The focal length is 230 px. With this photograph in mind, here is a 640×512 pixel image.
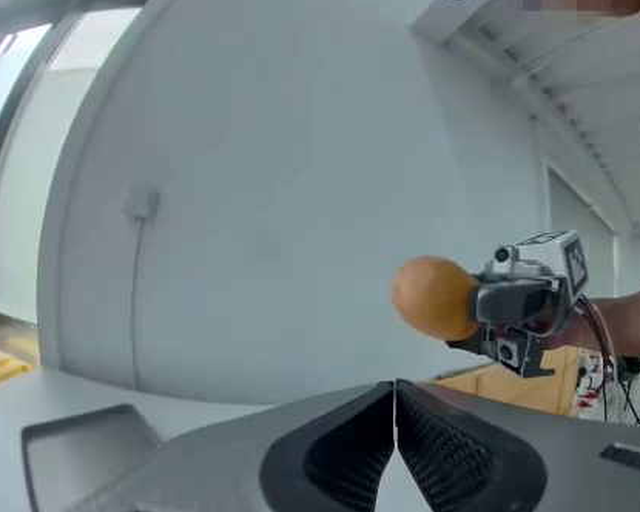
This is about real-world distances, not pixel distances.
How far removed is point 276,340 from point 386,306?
383 millimetres

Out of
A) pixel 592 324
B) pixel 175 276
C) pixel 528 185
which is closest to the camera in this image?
pixel 592 324

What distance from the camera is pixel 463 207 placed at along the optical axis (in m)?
0.90

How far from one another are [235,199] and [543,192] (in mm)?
1800

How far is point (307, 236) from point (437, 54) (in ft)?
4.19

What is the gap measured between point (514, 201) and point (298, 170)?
3.845 feet

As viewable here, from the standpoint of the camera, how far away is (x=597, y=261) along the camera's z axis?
55.53 inches

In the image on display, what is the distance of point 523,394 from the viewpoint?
0.77 metres

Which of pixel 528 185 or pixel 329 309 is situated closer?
pixel 329 309

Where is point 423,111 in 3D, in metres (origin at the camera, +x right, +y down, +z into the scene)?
(0.436, -0.675, 0.901)

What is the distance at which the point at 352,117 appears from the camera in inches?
32.52

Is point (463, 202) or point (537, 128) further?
point (537, 128)

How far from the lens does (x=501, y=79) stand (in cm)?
102.1

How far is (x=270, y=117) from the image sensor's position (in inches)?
30.37

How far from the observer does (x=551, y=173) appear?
121.8 centimetres

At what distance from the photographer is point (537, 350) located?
15.2cm

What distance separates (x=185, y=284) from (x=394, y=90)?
109.1 cm

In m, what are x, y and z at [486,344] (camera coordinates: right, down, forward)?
(0.162, 0.090, 0.183)

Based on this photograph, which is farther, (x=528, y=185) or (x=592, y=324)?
(x=528, y=185)

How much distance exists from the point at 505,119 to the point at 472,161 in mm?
572

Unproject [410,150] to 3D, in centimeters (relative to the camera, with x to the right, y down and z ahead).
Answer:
(35.6, -44.5, 86.6)

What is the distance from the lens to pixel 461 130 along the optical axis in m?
0.94

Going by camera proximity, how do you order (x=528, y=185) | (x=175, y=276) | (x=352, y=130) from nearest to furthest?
(x=175, y=276)
(x=352, y=130)
(x=528, y=185)
